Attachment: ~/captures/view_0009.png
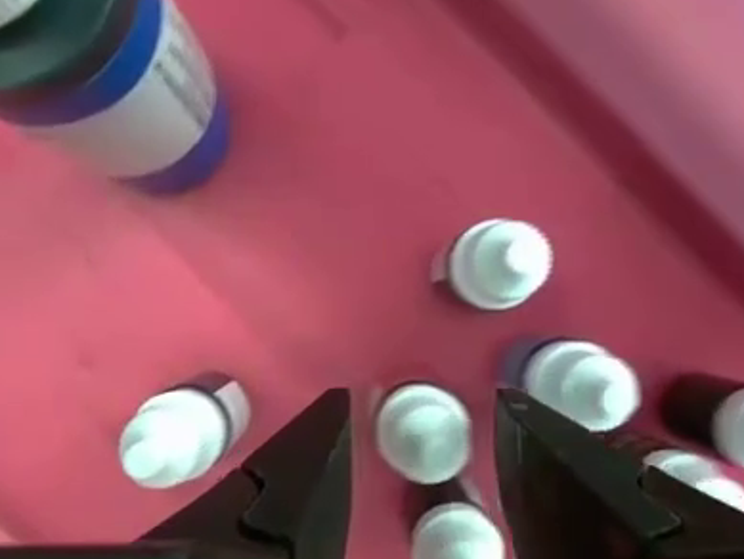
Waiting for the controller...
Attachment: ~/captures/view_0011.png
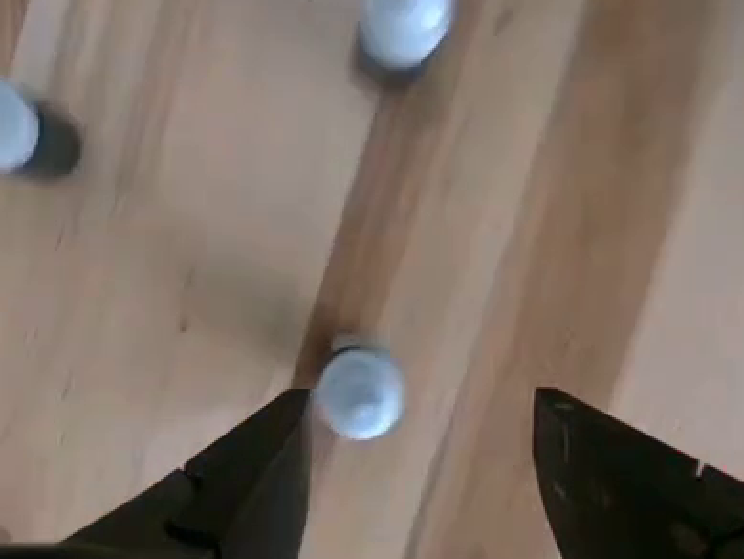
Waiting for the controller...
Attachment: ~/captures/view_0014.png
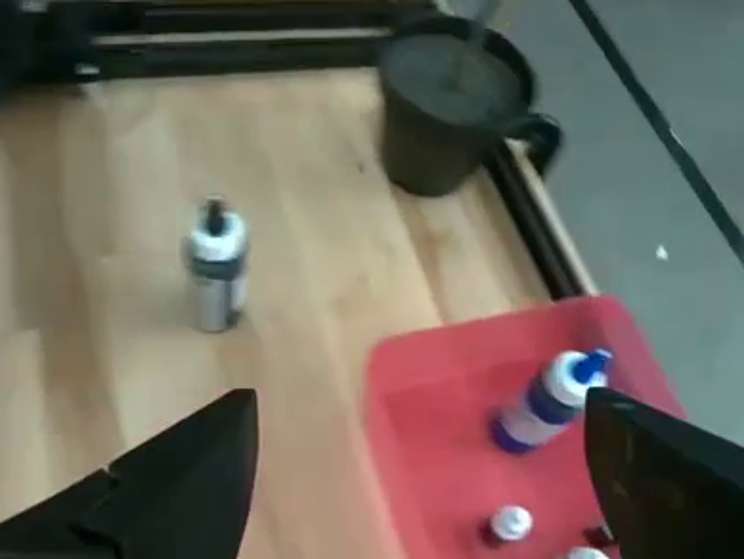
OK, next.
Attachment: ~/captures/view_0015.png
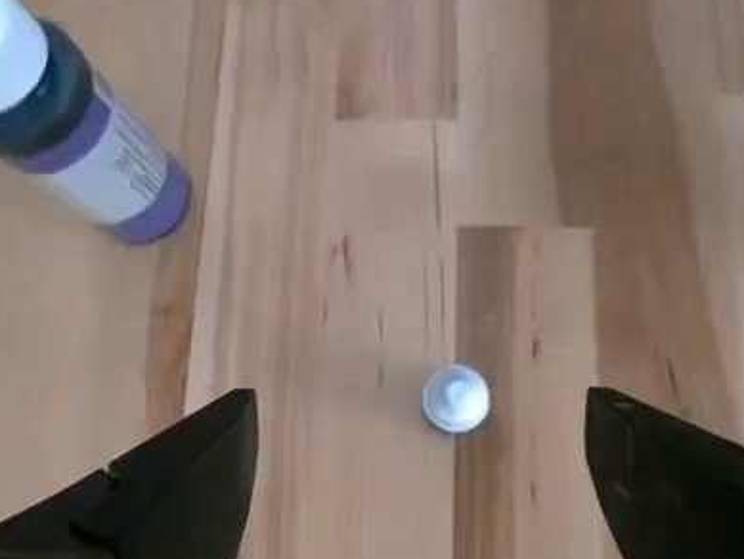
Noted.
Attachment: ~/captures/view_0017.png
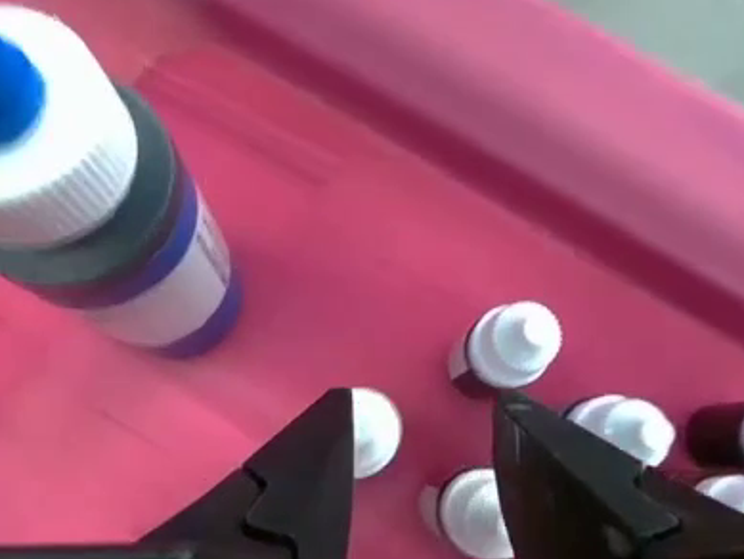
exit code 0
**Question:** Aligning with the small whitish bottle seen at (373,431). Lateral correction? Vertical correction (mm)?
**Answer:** Left by 10 mm and down by 10 mm.

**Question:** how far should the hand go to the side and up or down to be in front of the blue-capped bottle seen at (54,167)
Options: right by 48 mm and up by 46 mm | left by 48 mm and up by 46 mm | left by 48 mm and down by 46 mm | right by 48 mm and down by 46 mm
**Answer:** left by 48 mm and up by 46 mm

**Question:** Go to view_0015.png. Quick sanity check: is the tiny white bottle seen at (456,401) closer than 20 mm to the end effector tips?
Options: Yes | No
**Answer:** No

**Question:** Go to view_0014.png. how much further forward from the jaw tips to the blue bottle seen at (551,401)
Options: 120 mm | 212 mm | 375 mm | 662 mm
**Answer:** 212 mm

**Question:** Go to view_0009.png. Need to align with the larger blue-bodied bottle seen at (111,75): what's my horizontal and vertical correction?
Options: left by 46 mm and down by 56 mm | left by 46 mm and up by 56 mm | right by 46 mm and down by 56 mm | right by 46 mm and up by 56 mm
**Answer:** left by 46 mm and up by 56 mm

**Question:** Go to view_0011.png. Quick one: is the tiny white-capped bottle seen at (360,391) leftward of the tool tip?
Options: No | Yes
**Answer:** Yes

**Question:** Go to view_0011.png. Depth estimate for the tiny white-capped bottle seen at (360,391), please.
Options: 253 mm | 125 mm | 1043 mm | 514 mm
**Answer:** 125 mm

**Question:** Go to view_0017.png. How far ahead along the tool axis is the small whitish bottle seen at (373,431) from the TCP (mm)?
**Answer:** 9 mm.

